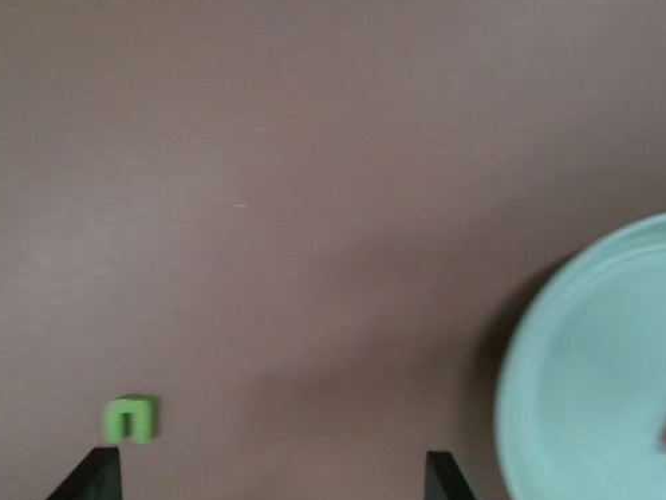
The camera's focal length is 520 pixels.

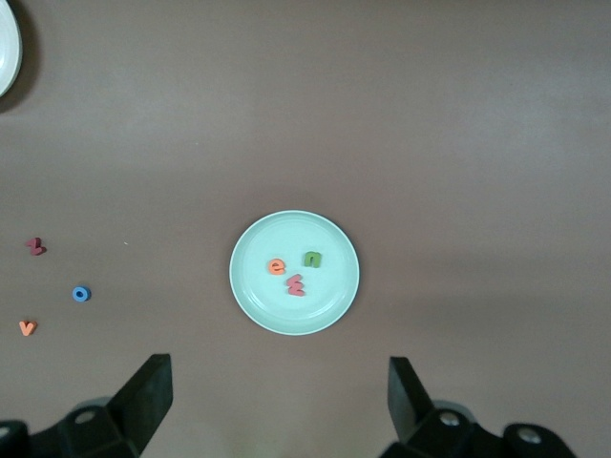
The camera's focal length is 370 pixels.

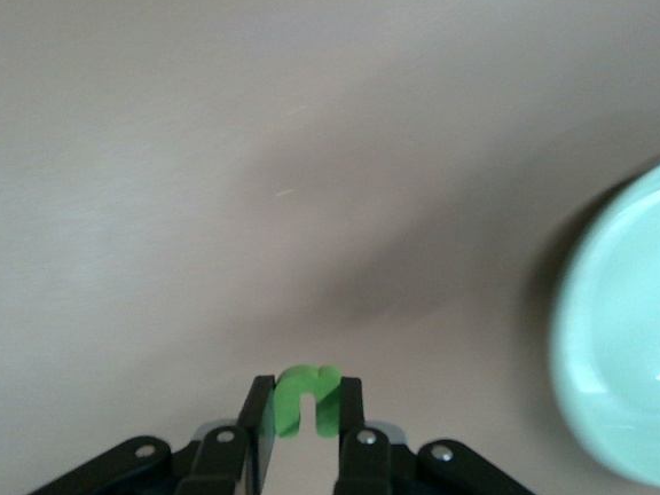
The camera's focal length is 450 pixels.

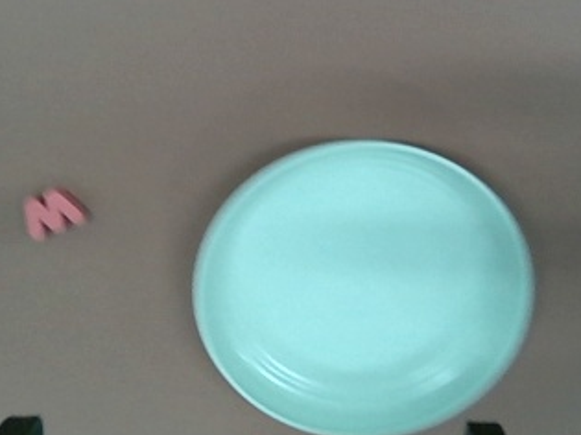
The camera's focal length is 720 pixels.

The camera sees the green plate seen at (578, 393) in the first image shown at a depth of 10.5 inches.
